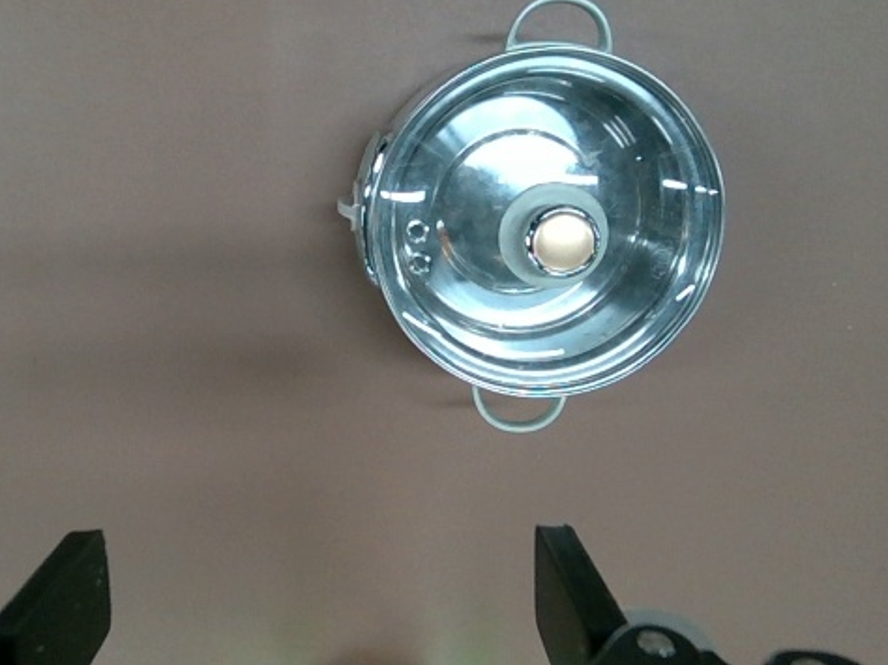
Query: depth from camera for the pot
Use centimeters. Digits only.
Result: 45.5
Query: Test: the pot width greater than 16 centimetres? Yes or no?
Result: yes
